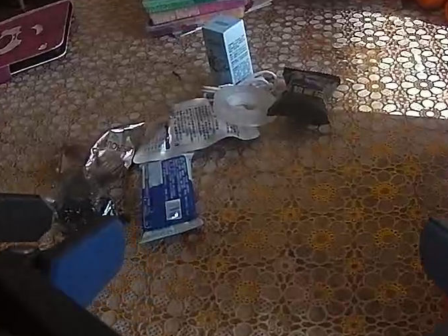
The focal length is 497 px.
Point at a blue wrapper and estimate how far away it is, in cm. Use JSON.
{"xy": [168, 195], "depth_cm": 38.2}
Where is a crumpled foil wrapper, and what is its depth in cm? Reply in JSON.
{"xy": [108, 147], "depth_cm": 40.6}
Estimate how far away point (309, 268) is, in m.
0.329
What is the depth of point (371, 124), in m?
0.440
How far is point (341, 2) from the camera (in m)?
0.629
